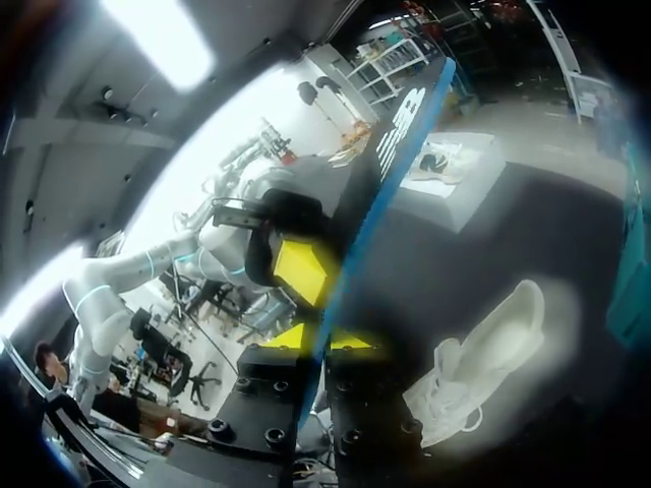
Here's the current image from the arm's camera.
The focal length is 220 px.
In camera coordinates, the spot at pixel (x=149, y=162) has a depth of 10 feet.
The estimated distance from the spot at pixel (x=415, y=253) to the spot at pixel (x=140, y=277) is 2 feet.
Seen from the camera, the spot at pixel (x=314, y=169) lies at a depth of 6 feet.
